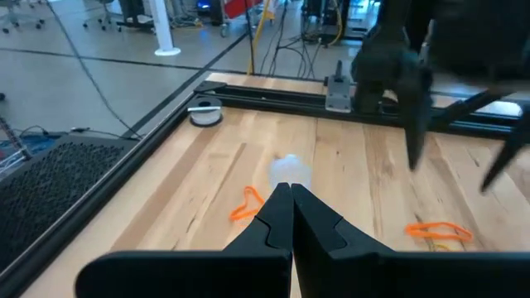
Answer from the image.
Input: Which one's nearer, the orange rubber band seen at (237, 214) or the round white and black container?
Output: orange rubber band
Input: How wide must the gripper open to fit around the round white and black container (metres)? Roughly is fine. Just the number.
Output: 0.06
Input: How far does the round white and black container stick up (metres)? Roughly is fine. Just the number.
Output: 0.03
